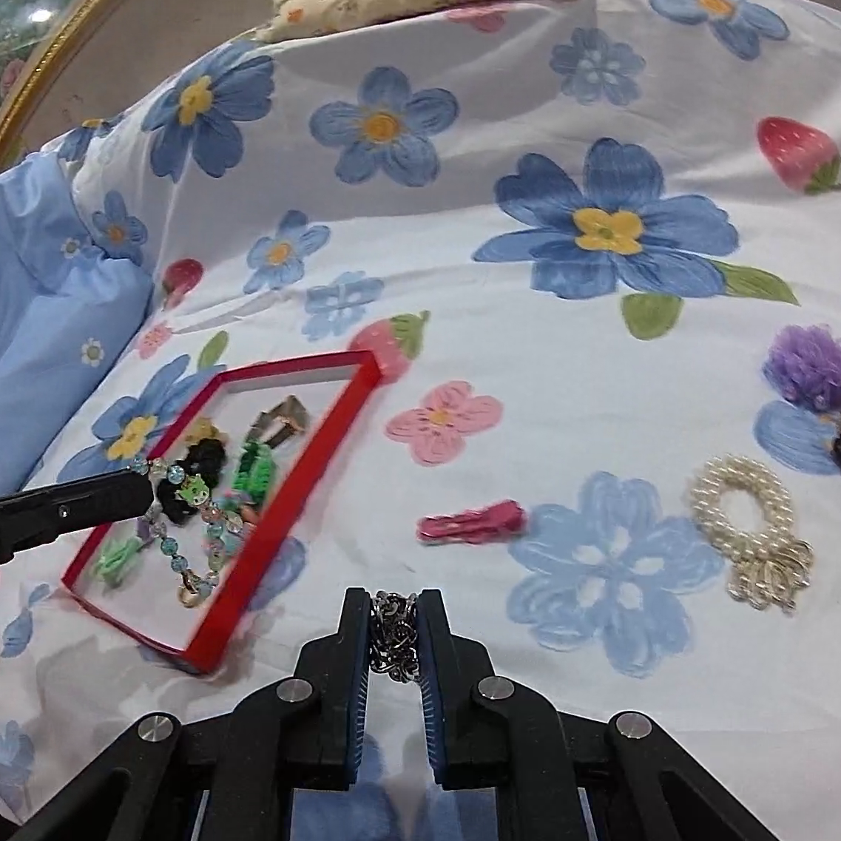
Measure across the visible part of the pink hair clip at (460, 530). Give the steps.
Actual size ~ 6.2 cm
Endpoints: (418, 539), (528, 516)
Size in the image = sqrt((528 - 418)**2 + (539 - 516)**2) = 112 px
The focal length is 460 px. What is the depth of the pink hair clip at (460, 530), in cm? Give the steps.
Distance = focal length * actual size / size in the image = 460 * 6.2 / 112 = 25.5 cm
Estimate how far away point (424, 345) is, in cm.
38.2
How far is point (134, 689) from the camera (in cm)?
22.9
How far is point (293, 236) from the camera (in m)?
0.559
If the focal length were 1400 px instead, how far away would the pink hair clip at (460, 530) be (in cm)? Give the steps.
Distance = focal length * actual size / size in the image = 1400 * 6.2 / 112 = 77.5 cm
